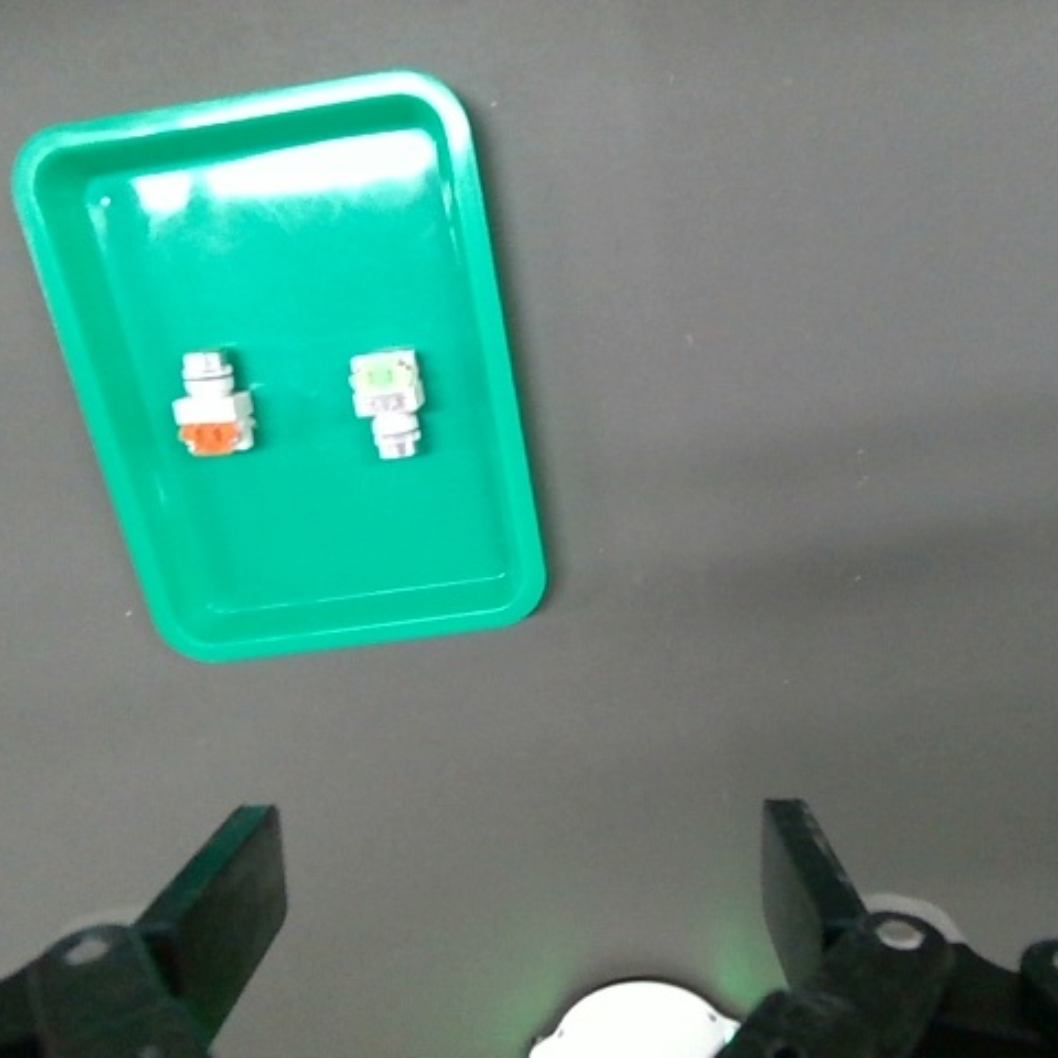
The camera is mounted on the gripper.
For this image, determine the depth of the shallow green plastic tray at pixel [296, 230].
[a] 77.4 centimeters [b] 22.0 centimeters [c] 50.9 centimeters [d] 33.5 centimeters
c
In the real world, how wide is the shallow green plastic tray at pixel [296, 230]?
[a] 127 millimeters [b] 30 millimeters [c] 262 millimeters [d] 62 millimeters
c
